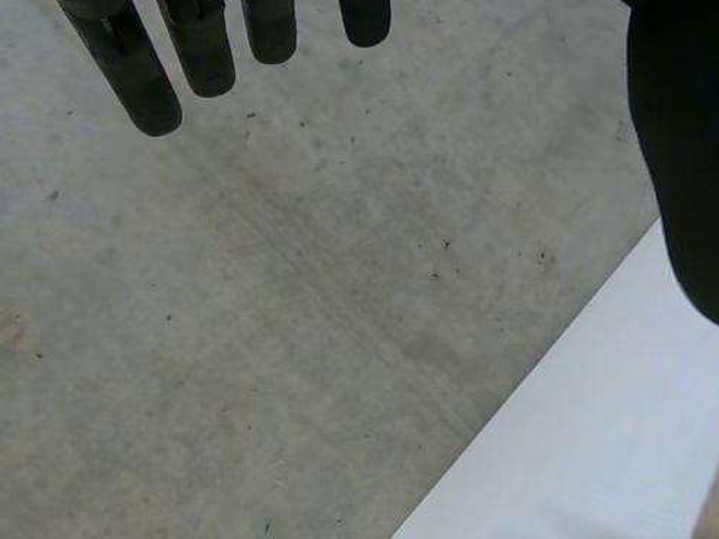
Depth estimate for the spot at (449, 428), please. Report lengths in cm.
Approximately 61.6 cm.

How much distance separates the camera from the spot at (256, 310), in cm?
Approximately 60.6 cm.

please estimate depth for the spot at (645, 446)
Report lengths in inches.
Approximately 14.0 in.

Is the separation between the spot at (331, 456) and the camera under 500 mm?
No.

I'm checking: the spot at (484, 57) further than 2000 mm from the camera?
No.

